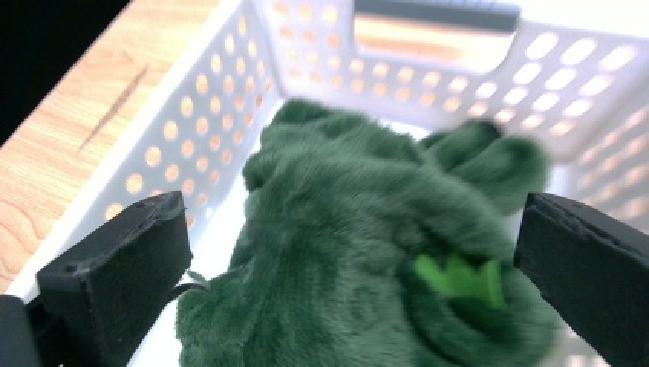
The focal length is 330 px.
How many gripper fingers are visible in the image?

Two

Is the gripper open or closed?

Open

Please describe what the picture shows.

A dark green, fuzzy plush item with a bright green detail lies in a white perforated plastic basket on a wooden surface, with black gripper fingers at either side.

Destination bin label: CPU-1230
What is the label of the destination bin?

CPU-1230

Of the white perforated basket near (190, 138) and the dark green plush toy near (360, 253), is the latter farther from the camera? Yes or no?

No.

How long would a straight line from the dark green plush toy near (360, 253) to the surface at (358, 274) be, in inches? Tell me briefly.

Best guess: 0.3 inches.

